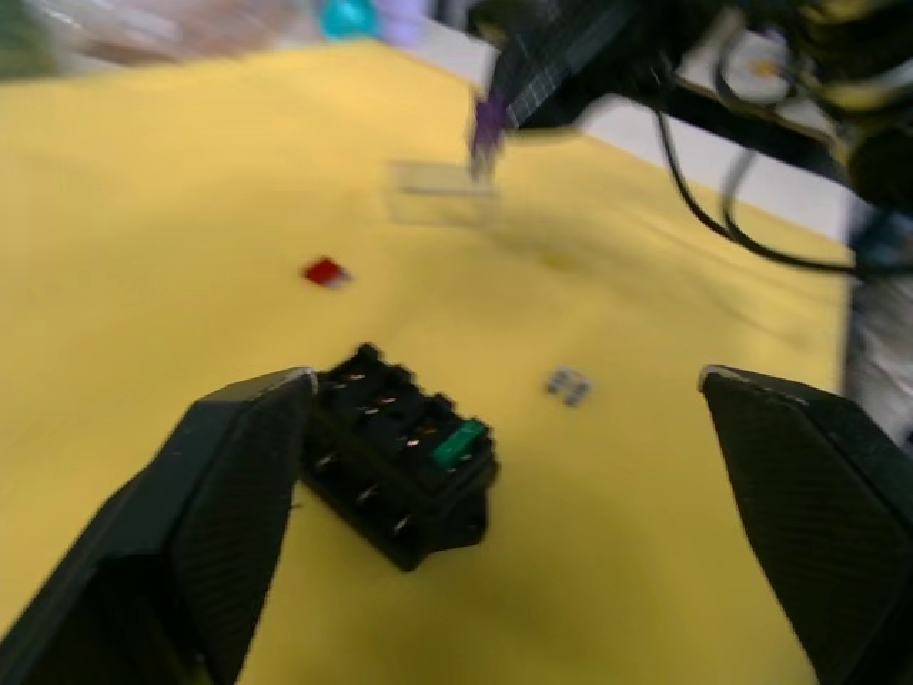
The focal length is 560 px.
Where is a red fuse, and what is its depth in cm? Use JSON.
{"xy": [325, 273], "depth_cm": 27.6}
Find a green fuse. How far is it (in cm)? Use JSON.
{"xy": [457, 444], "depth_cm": 17.2}
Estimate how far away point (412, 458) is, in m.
0.17
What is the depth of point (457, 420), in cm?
18.6
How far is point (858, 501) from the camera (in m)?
0.06
